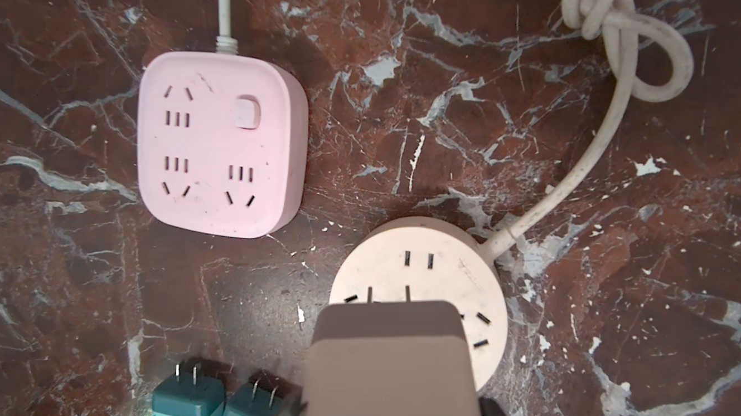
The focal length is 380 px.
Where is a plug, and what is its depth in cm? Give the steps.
Pixel: (222, 106)
Endpoints: (137, 140), (306, 149)
Apparent span = √((306 − 137)² + (149 − 140)²) = 169 px
True span ≈ 10.3 cm
Distance = focal length × true span / apparent span = 380 × 10.3 / 169 = 23.2 cm
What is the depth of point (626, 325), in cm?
21.8
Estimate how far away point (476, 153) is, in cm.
22.2
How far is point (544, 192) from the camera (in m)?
0.217
